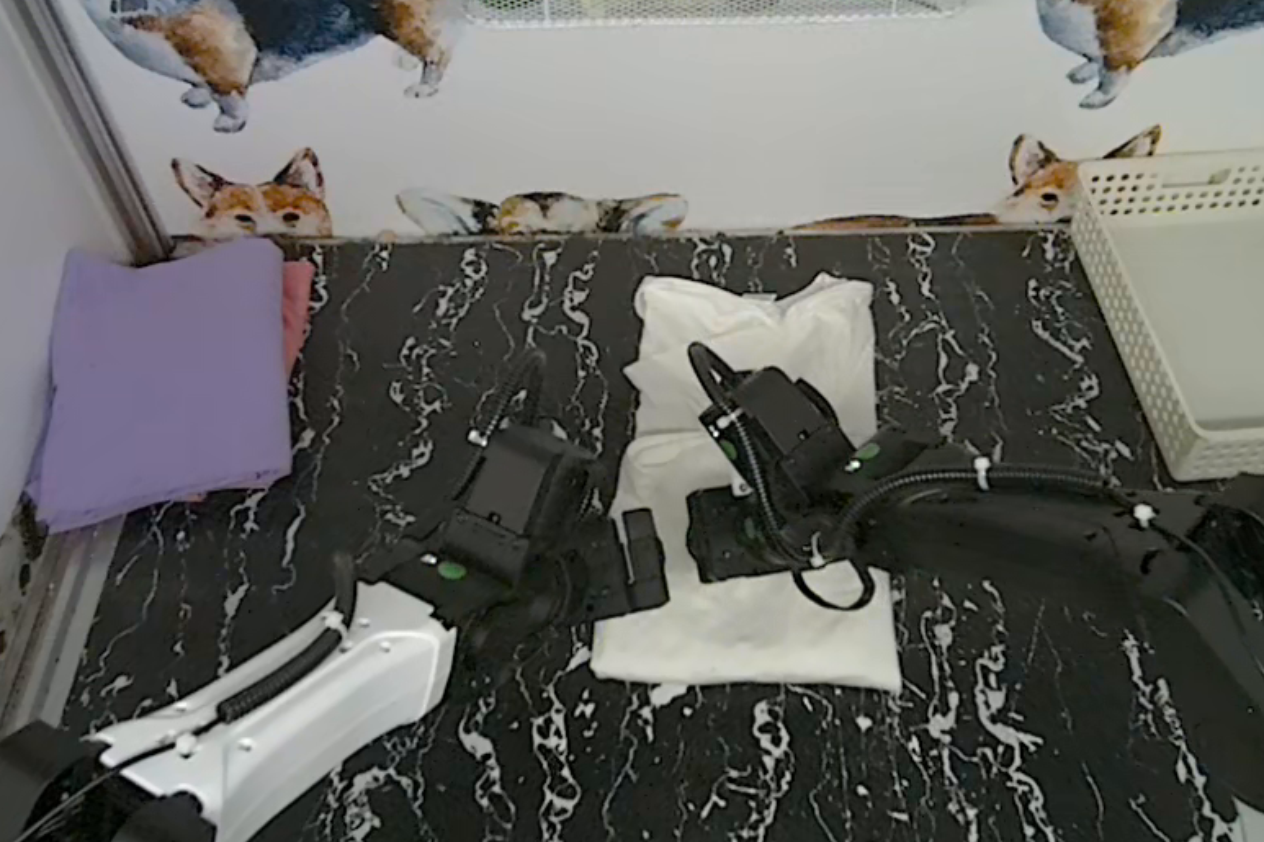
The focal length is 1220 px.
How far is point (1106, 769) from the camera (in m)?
0.895
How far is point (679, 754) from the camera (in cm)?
89.9
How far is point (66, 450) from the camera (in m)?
1.049
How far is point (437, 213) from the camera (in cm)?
126.2
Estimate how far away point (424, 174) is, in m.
1.216
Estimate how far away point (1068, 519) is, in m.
0.601
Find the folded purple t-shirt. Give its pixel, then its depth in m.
(169, 381), 1.071 m
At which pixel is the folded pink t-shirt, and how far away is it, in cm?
(296, 277), 118.6 cm
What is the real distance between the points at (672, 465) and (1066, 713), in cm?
35.9
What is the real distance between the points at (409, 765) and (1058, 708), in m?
0.486
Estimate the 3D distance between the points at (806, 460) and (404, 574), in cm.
25.8
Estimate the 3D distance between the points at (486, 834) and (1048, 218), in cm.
82.2
